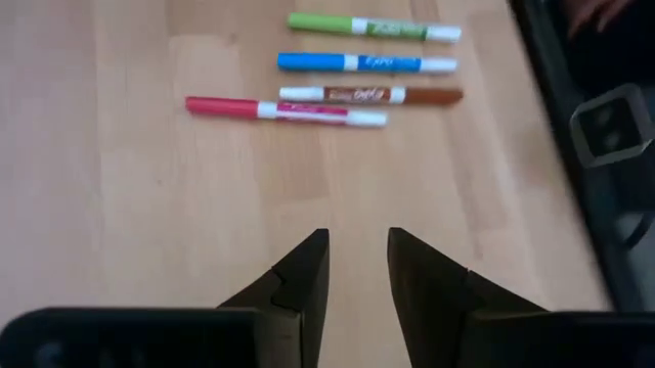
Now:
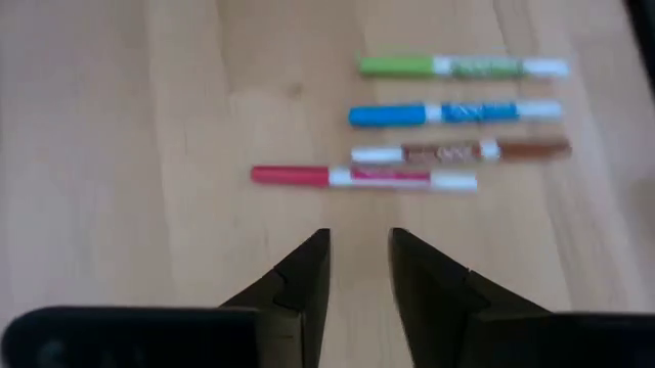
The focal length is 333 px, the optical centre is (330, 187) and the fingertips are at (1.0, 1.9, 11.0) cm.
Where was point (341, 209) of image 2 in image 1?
[268, 138]
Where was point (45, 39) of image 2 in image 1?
out of view
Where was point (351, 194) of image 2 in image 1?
[277, 125]
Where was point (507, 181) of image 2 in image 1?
[412, 122]
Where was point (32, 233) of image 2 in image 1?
out of view
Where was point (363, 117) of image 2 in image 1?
[290, 60]
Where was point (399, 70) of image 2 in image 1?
[322, 24]
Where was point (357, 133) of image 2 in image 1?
[285, 76]
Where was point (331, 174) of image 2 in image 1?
[259, 107]
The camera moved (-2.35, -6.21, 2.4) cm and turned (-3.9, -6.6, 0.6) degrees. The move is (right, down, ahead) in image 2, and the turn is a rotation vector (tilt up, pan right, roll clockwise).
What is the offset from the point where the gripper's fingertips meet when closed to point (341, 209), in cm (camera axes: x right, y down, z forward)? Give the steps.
Match in image 1: (268, 138)
Lens distortion: small
With the camera's turn undone = (268, 138) rotated by (3.9, 6.6, -0.6) degrees = (306, 116)
Parallax in y = 116 - 209 = -93 px
Pixels from centre = 116 - 187 = -71 px
Depth = (focal length * move down - pixels from centre * move ahead) / parallax = (333 * (-6.21) - (-71) * 2.4) / (-93) = (-2067.93 - (-170.4)) / (-93) = -1897.53 / (-93) = 20.4 cm
Right of the camera = (x - centre x) * depth / focal length = (341 - 330) * 20.4 / 333 = 0.7 cm
Down from the camera = (y - centre y) * depth / focal length = (209 - 187) * 20.4 / 333 = 1.3 cm
Offset = (right, down, depth) - fingertips = (0.7, 1.3, 20.4) - (1.0, 1.9, 11.0) = (-0.3, -0.6, 9.4) cm
Would closing now pinch that exact spot? no
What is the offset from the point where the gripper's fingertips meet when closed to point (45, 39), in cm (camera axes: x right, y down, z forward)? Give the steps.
Match in image 1: out of view, so can't triangulate
Estimated depth ~ 22.8 cm
Right of the camera ~ -19.8 cm
Down from the camera ~ -10.3 cm
Offset = (right, down, depth) - fingertips = (-19.8, -10.3, 22.8) - (1.0, 1.9, 11.0) = (-20.8, -12.2, 11.8) cm
Would closing now pinch that exact spot? no
